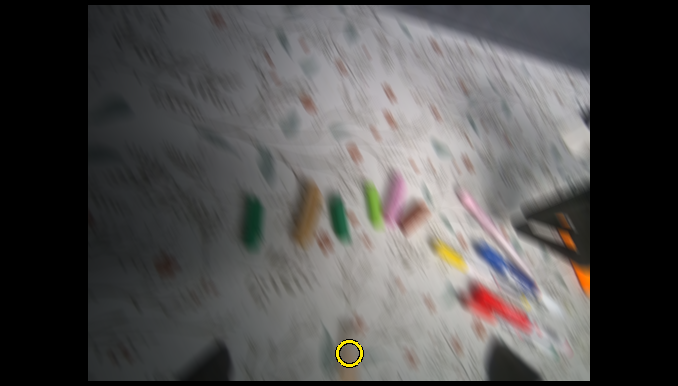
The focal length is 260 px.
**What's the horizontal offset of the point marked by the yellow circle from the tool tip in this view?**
About 0.5cm to the left, I think.

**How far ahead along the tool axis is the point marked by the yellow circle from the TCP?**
I'd say 8.6cm.

